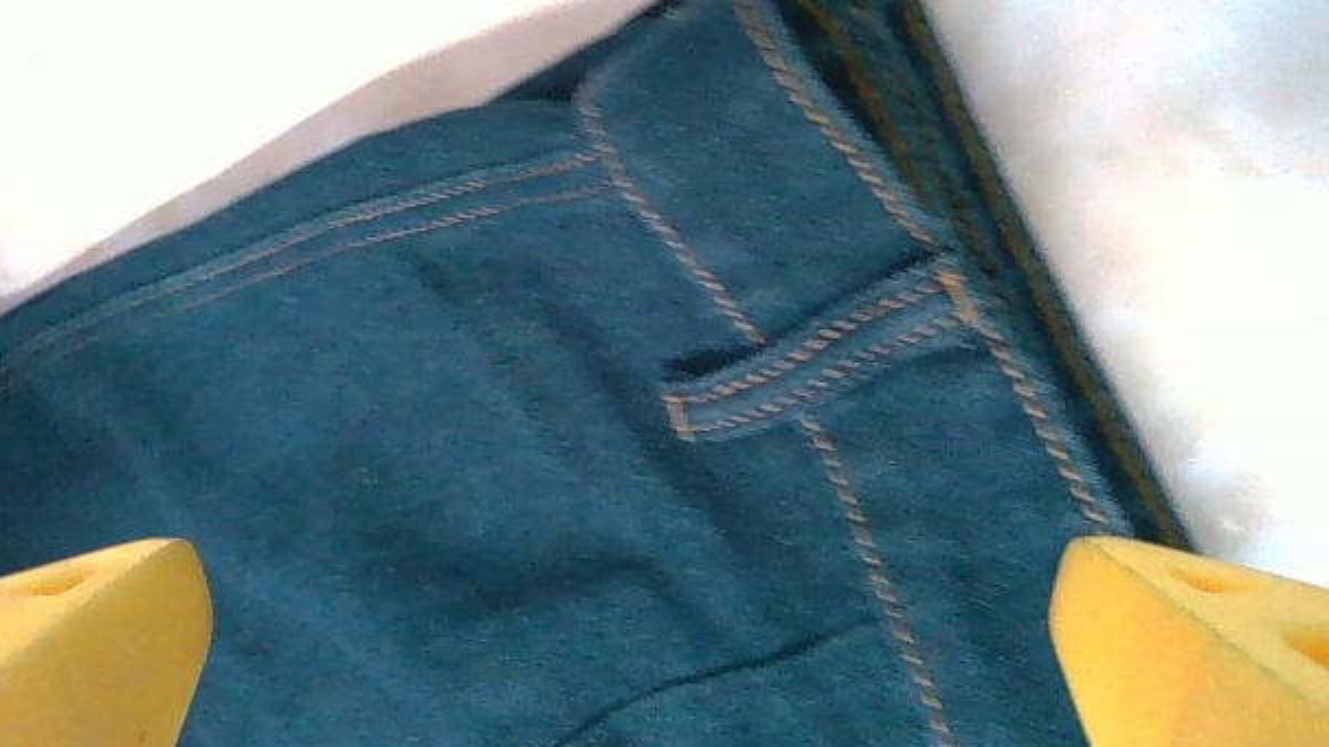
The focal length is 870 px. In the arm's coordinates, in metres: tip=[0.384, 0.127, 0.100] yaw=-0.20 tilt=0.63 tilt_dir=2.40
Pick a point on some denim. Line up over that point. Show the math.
Denim: at (642, 411)
Where the gripper would land: (858, 389)
Offset right in the image ≈ -0.047 m
Offset up in the image ≈ -0.013 m
Image right, in the arm's axes = (cos(yaw), sin(yaw)) = (cos(-0.20), sin(-0.20)) = (0.980, -0.199)
Image up, in the arm's axes = (-sin(yaw), cos(yaw)) = (0.199, 0.980)
Move = offset right · image right + offset up · image up = -0.047 · (0.980, -0.199) + (-0.013) · (0.199, 0.980) = (-0.049, -0.003) m
New position = tip + move = (0.384, 0.127) + (-0.049, -0.003) = (0.335, 0.124) m
Length of the move = √((-0.049)² + (-0.003)²) = 0.049 m
Lined up already (within 0.02 m)? 0.049 ≥ 0.02, so no
